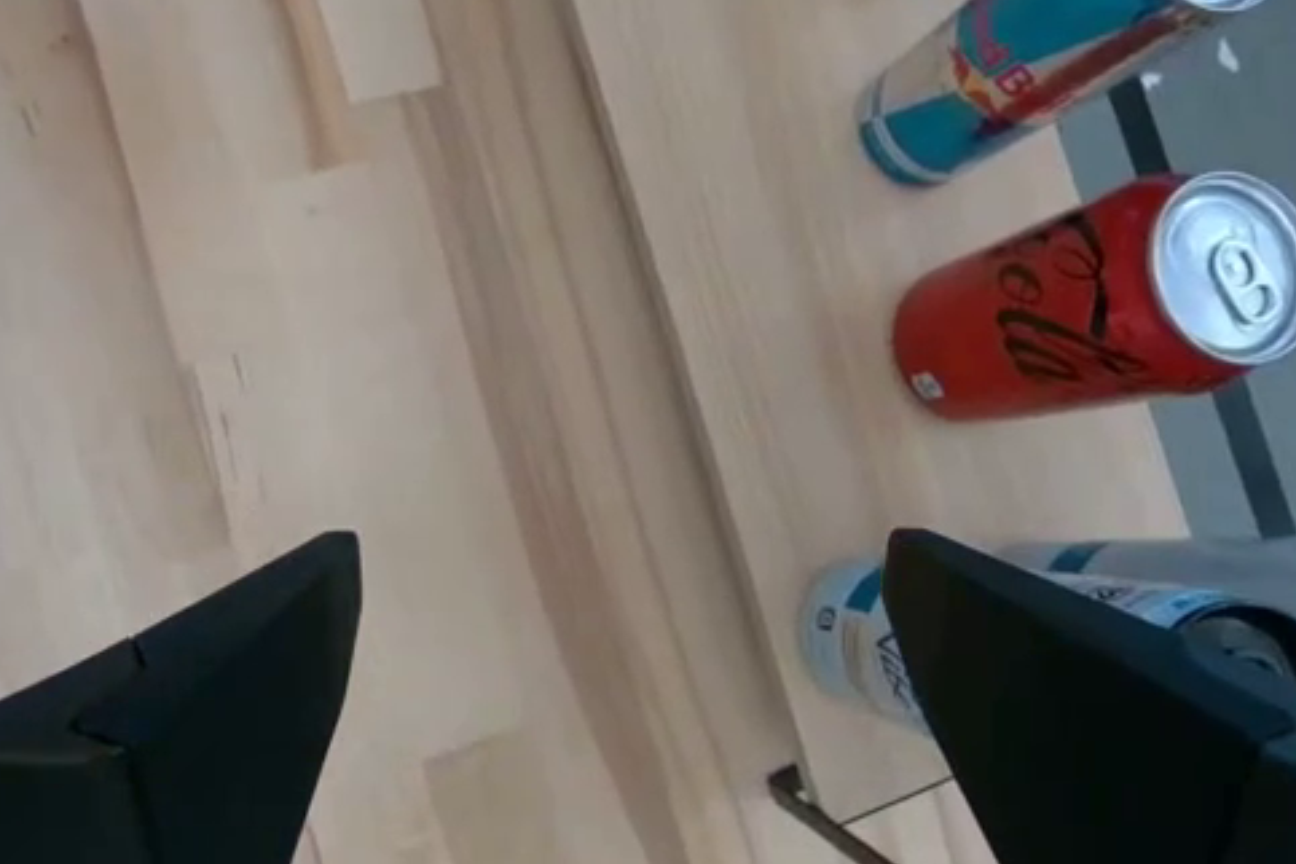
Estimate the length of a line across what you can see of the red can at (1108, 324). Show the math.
Physical size ≈ 5.7 cm
Opposite edges: (1094, 206), (1118, 397)
Apparent size = √((1118 − 1094)² + (397 − 206)²) = 193 px
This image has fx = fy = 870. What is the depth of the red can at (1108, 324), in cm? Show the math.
Depth = focal length × physical size ÷ apparent size = 870 × 5.7 ÷ 193 = 25.7 cm
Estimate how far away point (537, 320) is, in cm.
37.2
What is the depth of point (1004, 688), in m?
0.084
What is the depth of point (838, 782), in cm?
33.1
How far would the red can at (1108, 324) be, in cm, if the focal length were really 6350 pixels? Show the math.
Depth = focal length × physical size ÷ apparent size = 6350 × 5.7 ÷ 193 = 187.5 cm
